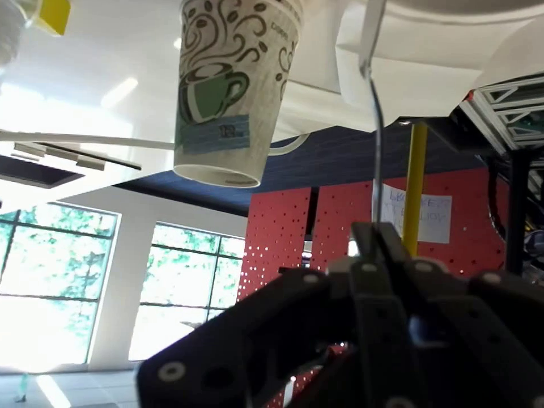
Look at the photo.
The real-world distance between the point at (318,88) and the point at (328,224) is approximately 3.90 m.
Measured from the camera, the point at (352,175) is 3.85 m away.
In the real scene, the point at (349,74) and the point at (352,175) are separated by 3.56 m, point to point.
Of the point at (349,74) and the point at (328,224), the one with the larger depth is the point at (328,224).
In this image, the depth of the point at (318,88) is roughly 0.43 m.
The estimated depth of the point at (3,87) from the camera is 0.58 m.
